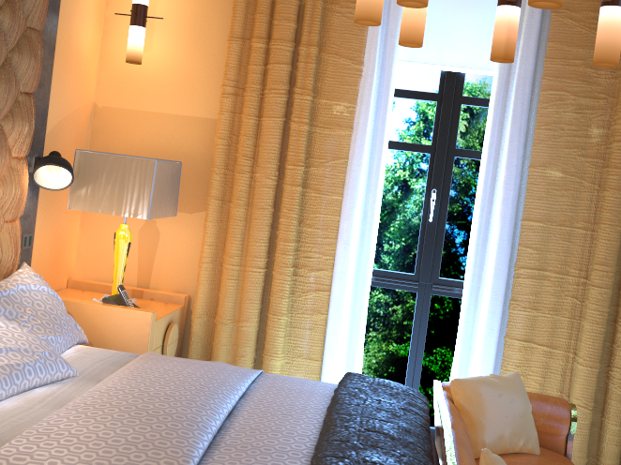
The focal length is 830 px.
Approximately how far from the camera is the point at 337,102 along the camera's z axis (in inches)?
173

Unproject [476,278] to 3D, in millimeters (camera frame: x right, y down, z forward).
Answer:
(876, 244, 4447)

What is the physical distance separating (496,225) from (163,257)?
72.8 inches

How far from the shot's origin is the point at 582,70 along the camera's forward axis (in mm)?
4264

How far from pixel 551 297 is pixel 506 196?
22.6 inches

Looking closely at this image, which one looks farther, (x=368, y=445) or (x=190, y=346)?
(x=190, y=346)

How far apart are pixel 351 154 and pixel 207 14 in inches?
45.3

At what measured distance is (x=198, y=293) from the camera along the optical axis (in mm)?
4502

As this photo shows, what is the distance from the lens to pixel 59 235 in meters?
4.50

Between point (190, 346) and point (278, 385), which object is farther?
point (190, 346)

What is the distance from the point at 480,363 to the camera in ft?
14.4

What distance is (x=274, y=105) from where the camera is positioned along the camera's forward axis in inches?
172

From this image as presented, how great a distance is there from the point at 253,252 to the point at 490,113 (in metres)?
1.45

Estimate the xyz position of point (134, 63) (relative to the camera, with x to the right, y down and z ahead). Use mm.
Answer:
(-966, -930, 4512)

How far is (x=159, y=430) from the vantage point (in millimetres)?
2610

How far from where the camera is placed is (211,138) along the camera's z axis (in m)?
4.65

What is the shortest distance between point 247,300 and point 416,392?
3.90 feet

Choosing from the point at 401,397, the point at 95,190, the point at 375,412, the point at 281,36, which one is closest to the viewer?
the point at 375,412

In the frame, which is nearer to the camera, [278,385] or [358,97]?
[278,385]

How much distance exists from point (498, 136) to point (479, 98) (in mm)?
417

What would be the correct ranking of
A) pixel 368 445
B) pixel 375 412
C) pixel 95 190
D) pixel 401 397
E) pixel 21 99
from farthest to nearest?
pixel 95 190 > pixel 21 99 > pixel 401 397 > pixel 375 412 > pixel 368 445

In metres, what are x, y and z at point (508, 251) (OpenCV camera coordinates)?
(1.03, 0.10, 4.35)

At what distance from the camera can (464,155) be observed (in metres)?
4.75
